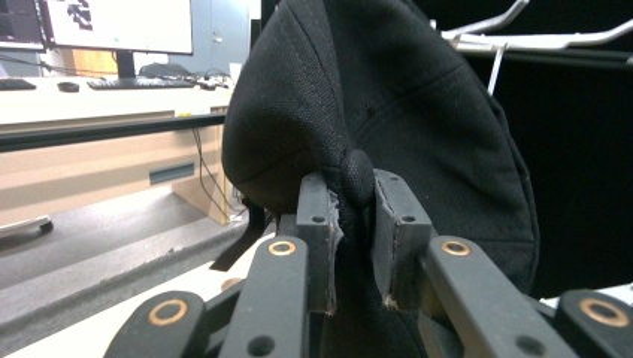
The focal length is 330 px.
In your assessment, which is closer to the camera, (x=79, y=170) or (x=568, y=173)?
(x=568, y=173)

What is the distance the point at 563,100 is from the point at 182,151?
1.493 meters

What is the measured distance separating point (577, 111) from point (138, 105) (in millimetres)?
1475

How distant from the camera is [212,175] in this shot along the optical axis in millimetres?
1700

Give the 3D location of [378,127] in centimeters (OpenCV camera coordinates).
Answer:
(3.4, -2.8, 17.7)

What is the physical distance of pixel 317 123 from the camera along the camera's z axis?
114 mm

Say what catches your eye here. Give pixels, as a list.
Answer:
- fabric (388, 96)

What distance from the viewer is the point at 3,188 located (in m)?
1.077

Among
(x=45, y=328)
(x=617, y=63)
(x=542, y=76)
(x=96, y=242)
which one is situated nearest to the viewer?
(x=617, y=63)

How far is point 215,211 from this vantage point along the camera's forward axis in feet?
6.054

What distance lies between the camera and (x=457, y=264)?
6.5 cm

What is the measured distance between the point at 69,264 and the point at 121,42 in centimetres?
104.7

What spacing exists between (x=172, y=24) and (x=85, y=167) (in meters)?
0.868

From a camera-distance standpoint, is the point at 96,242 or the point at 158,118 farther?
the point at 96,242

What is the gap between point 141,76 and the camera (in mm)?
1690

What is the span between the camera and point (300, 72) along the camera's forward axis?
11.8 centimetres

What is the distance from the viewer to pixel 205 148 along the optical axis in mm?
1626

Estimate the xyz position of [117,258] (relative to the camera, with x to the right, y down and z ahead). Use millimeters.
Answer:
(-925, 369, 1492)
